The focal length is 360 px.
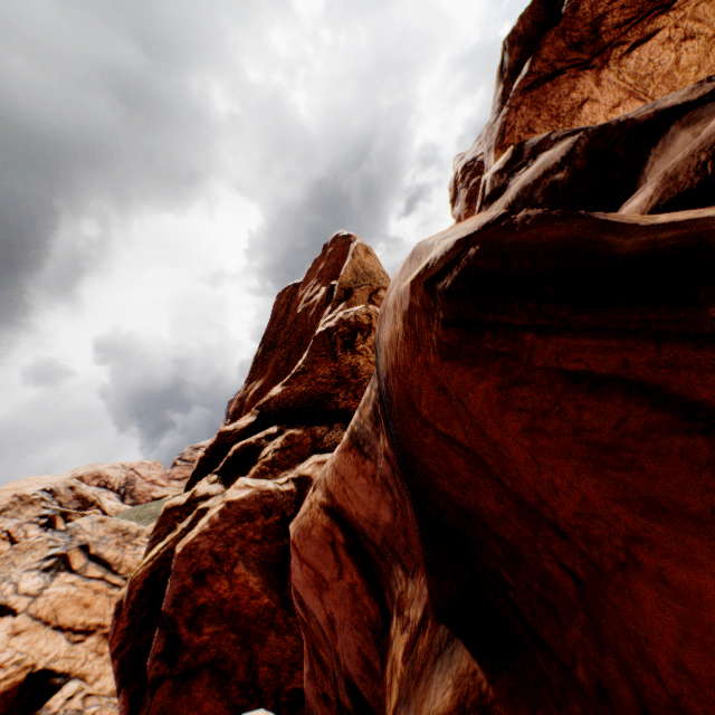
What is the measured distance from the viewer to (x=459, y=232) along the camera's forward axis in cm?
403

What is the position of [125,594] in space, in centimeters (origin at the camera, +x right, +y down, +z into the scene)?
(-772, 791, 1191)

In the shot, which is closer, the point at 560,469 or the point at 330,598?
the point at 560,469

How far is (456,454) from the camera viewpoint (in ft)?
11.1

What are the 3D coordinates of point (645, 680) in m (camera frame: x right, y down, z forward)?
(1.56, 1.75, 1.94)

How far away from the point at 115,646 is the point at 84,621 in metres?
16.3

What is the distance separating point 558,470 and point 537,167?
661cm

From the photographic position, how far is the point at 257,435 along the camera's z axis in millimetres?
14703

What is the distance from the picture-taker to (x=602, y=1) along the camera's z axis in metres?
20.6

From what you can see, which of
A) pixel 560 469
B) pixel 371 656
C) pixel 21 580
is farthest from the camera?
pixel 21 580

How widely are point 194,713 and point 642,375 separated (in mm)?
11949

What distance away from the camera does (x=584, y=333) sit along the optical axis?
251 cm

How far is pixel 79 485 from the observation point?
237 feet

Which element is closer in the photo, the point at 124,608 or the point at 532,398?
the point at 532,398

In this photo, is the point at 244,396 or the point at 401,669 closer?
the point at 401,669

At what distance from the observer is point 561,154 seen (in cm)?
641

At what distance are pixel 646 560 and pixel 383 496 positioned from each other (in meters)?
4.15

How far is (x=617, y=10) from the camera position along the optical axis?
20.2m

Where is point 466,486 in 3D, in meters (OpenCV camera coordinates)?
(1.02, 1.20, 3.34)

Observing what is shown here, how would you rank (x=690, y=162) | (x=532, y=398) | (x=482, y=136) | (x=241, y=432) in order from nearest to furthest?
(x=532, y=398)
(x=690, y=162)
(x=241, y=432)
(x=482, y=136)

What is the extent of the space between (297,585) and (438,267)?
6669mm

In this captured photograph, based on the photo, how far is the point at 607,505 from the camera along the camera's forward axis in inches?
80.1

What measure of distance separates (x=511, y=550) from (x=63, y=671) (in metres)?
29.1
